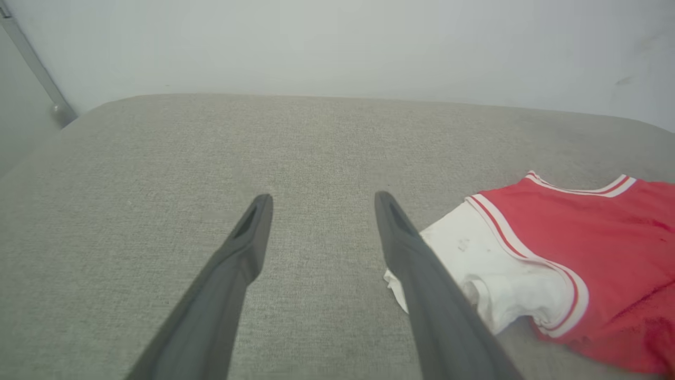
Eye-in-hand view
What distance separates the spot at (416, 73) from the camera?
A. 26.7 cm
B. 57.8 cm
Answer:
B
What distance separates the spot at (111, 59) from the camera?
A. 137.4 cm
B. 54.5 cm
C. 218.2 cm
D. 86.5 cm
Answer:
B
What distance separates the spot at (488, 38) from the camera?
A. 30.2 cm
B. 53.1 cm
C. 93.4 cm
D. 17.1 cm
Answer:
B
